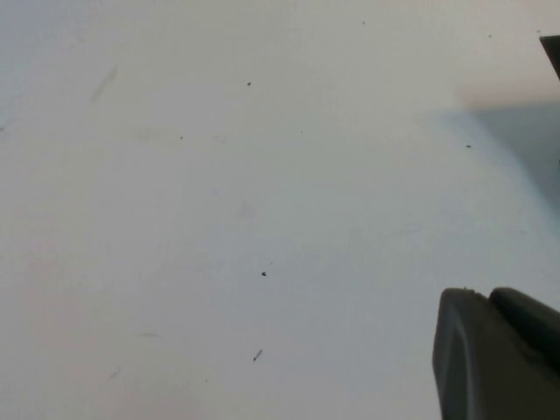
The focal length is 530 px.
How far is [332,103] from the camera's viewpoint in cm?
44.2

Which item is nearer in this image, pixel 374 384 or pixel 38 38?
pixel 374 384

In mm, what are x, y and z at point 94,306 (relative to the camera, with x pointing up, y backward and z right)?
(-54, -323, -110)

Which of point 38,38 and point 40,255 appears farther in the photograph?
point 38,38

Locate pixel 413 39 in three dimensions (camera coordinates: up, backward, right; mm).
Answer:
(167, -501, 129)

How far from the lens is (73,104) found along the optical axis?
1.638 feet

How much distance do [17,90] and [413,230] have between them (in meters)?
0.425

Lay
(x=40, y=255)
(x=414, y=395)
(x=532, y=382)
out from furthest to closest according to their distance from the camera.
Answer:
(x=40, y=255) > (x=414, y=395) > (x=532, y=382)

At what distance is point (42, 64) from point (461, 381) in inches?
23.64

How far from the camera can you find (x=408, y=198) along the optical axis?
34.9 centimetres

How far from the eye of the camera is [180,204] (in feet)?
1.237

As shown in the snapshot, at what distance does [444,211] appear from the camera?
0.336 metres

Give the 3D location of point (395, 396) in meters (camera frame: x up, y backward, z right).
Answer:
(-0.087, -0.256, 0.057)

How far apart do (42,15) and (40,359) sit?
1.725ft

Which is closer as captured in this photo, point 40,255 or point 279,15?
point 40,255

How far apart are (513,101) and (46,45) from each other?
49.4 cm

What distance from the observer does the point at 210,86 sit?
1.607ft

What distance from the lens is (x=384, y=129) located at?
1.334ft

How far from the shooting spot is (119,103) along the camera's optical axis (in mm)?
489

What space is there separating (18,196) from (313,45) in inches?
11.86

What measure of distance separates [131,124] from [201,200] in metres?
0.131

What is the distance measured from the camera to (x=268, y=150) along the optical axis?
1.338 ft

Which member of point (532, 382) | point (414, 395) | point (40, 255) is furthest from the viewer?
point (40, 255)
